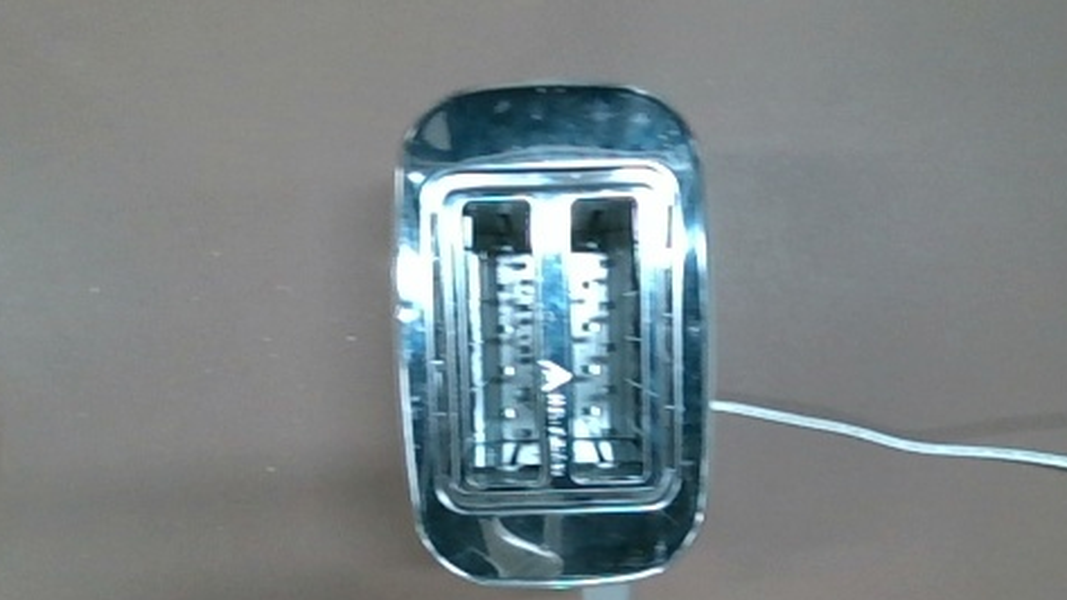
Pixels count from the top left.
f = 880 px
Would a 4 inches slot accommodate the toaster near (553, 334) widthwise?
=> No
